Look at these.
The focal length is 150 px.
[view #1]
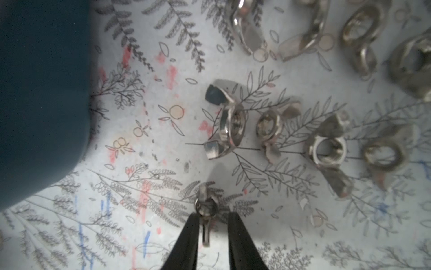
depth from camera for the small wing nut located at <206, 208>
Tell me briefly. Estimated at 3.8 inches.
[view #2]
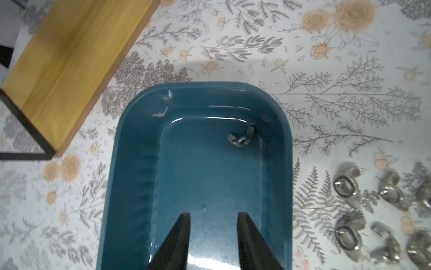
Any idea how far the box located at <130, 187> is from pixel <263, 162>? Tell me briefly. Estimated: 6.0 inches.
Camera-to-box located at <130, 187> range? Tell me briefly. About 6.6 inches from the camera.
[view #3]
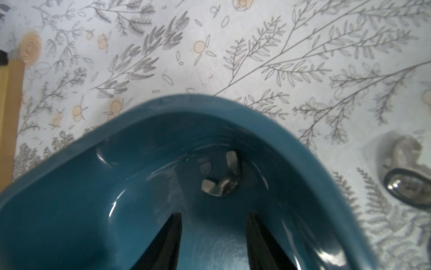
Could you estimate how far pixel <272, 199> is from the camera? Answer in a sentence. The depth is 3.9 inches.
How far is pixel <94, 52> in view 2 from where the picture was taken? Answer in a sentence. That's 9.7 inches.
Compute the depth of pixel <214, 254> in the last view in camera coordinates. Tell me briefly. Depth: 4.1 inches.
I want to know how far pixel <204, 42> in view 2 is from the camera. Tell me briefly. Maybe 8.5 inches.
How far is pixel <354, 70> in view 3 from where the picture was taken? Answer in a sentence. It's roughly 3.6 inches from the lens.
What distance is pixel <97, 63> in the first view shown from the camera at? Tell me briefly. Maybe 3.5 inches.
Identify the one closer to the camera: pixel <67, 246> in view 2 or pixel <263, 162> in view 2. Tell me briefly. Pixel <263, 162> in view 2, by the look of it.
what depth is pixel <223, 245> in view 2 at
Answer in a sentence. I'd estimate 6.9 inches.
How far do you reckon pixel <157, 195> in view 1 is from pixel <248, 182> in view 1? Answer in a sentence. I'd say 2.3 inches.
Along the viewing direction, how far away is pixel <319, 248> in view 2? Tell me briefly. 6.2 inches from the camera.
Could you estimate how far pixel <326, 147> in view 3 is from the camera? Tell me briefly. 3.7 inches, roughly.
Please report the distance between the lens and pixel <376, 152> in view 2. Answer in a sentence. That's 6.2 inches.
